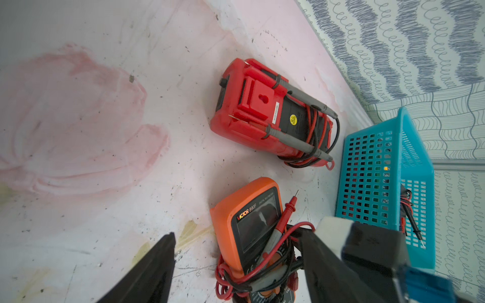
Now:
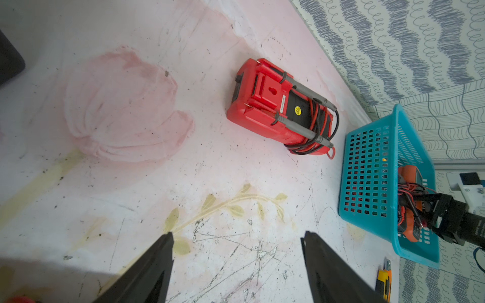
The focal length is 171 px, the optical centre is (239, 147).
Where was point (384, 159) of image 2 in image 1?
[386, 168]
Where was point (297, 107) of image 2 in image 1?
[292, 116]
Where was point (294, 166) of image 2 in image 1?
[289, 177]
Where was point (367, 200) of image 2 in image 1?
[366, 212]
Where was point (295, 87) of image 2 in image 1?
[290, 92]
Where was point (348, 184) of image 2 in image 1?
[345, 192]
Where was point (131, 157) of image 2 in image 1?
[85, 188]
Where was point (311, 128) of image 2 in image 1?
[308, 140]
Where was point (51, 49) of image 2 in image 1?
out of view
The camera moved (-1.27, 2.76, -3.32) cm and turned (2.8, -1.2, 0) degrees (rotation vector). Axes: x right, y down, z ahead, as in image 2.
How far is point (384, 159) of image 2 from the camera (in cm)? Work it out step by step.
Same point in image 1: (386, 168)
Lens distortion: small
Without the rotation = (386, 168) rotated by (-2.8, 1.2, 0) degrees = (393, 177)
Parallax in y = 177 - 159 = 18 px
Pixels from centre = 177 - 147 = 30 px
Depth = (focal length * move down - pixels from centre * move ahead) / parallax = (171 * 2.76 - 30 * (-3.32)) / 18 = (471.96 - (-99.6)) / 18 = 571.56 / 18 = 31.8 cm
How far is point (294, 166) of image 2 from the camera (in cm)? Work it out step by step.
Same point in image 1: (289, 177)
Lens distortion: small
Without the rotation = (289, 177) rotated by (-2.8, 1.2, 0) degrees = (293, 186)
Parallax in y = 186 - 166 = 20 px
Pixels from centre = 186 - 147 = 39 px
Depth = (focal length * move down - pixels from centre * move ahead) / parallax = (171 * 2.76 - 39 * (-3.32)) / 20 = (471.96 - (-129.48)) / 20 = 601.44 / 20 = 30.1 cm
